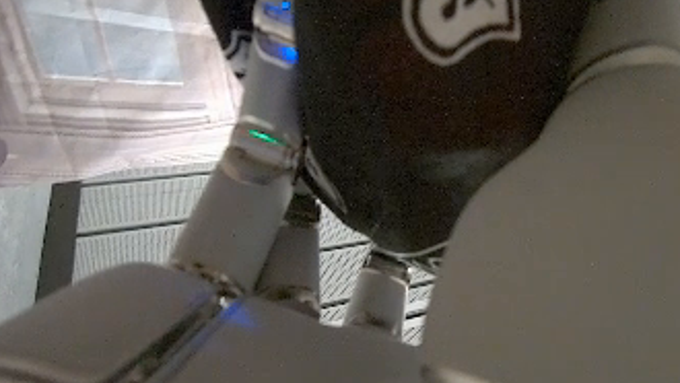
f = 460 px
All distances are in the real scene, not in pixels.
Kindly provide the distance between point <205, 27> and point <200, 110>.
Approx. 11.3 cm
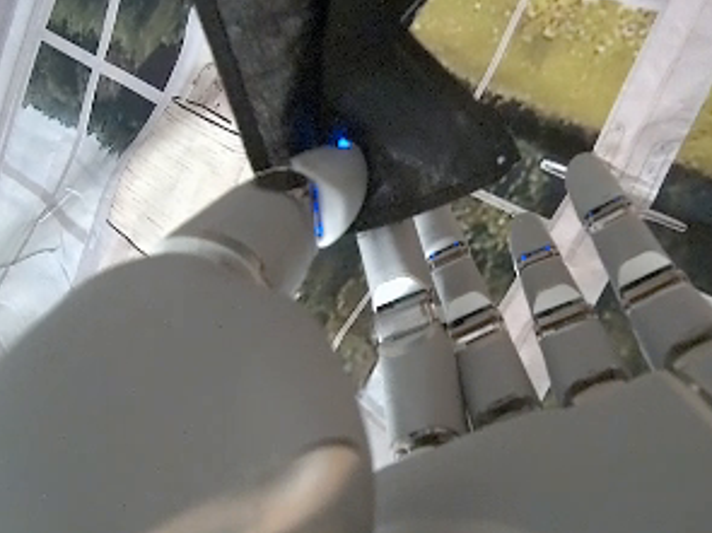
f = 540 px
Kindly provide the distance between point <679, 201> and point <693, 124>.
Approx. 4.1 cm
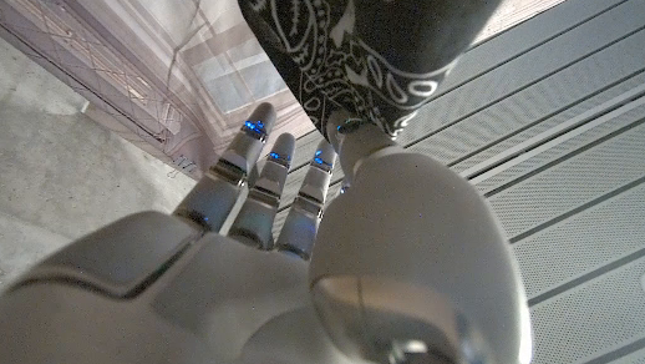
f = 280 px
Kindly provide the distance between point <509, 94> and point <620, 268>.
Approx. 82.7 cm
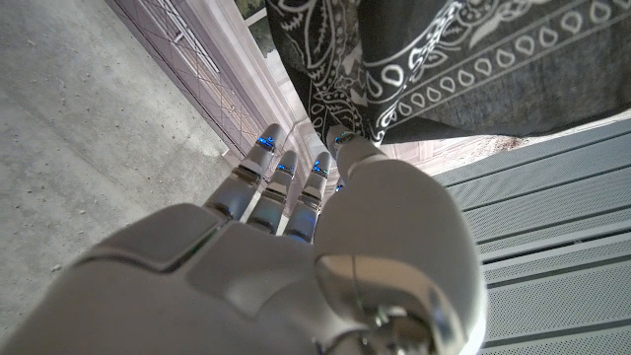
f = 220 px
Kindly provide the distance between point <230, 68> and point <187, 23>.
Approx. 9.9 cm
